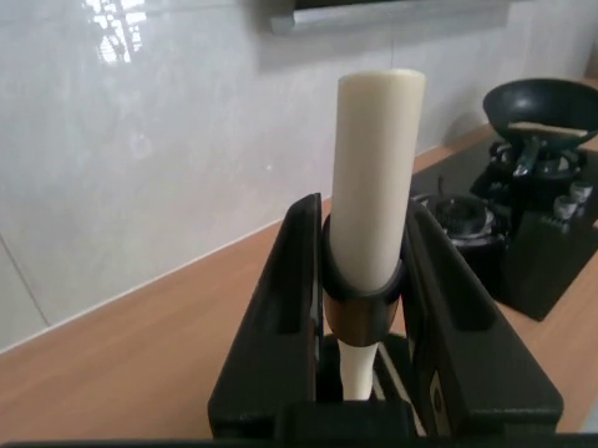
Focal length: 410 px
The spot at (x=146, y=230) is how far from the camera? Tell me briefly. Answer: About 67.9 cm from the camera.
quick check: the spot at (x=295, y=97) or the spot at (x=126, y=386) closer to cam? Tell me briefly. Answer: Looks like the spot at (x=126, y=386).
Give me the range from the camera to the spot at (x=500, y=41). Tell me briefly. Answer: Maybe 110.4 cm.
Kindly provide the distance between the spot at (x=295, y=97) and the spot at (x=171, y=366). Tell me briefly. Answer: Roughly 51.3 cm.
